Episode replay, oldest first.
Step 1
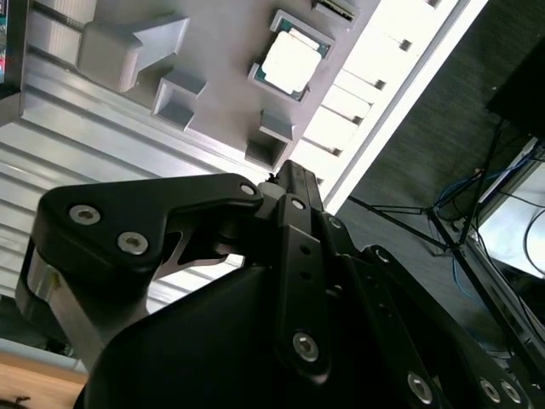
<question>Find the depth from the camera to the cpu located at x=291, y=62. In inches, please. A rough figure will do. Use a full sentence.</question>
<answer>The z-distance from the camera to the cpu located at x=291, y=62 is 12 in.</answer>
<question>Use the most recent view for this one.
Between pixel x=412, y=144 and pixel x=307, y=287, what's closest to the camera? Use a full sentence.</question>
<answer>Comparing pixel x=412, y=144 and pixel x=307, y=287, the smaller distance from the camera belongs to pixel x=307, y=287.</answer>
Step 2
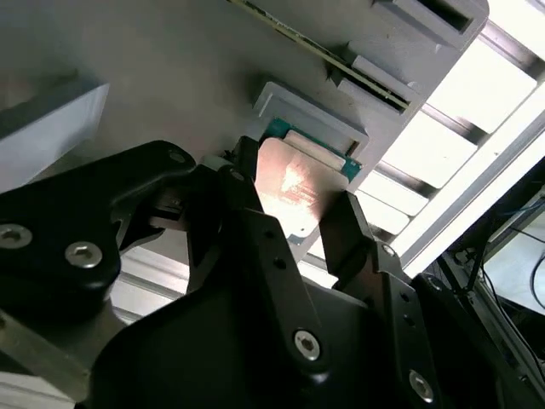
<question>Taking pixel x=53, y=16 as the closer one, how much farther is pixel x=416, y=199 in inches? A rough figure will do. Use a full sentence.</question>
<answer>Pixel x=416, y=199 is farther from the camera than pixel x=53, y=16 by 2 in.</answer>
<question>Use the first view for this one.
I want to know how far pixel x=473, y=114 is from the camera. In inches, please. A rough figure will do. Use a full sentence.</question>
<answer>The distance between the camera and pixel x=473, y=114 comes out to 46 in.</answer>
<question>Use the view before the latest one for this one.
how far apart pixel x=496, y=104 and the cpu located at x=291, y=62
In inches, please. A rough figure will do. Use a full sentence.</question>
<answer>From pixel x=496, y=104 to the cpu located at x=291, y=62 it is 44 in.</answer>
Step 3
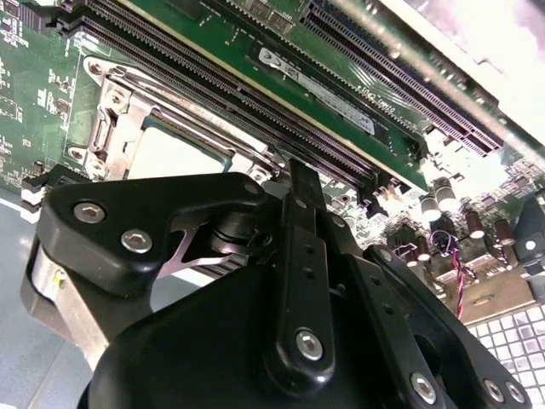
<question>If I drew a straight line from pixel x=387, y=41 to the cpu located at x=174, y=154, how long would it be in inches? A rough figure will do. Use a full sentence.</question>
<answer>The straight-line distance between pixel x=387, y=41 and the cpu located at x=174, y=154 is 4 in.</answer>
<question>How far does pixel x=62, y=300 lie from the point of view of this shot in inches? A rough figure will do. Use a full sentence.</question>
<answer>The estimated depth of pixel x=62, y=300 from the camera is 3 in.</answer>
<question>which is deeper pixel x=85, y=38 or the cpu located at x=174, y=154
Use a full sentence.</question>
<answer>Of pixel x=85, y=38 and the cpu located at x=174, y=154, the more distant from the viewpoint is the cpu located at x=174, y=154.</answer>
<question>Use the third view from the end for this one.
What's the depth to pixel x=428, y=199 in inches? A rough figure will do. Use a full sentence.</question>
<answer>From where the picture was taken, pixel x=428, y=199 is about 54 in away.</answer>
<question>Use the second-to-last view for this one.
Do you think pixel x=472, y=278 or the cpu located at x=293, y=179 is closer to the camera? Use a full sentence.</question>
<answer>Looking at pixel x=472, y=278 and the cpu located at x=293, y=179, what sits nearer the lens is the cpu located at x=293, y=179.</answer>
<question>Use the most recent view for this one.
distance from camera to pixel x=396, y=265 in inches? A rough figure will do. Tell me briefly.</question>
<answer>The depth of pixel x=396, y=265 is 4 in.</answer>
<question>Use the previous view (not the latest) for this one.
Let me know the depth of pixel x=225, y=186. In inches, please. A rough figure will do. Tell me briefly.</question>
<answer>From the lens, pixel x=225, y=186 is about 4 in away.</answer>
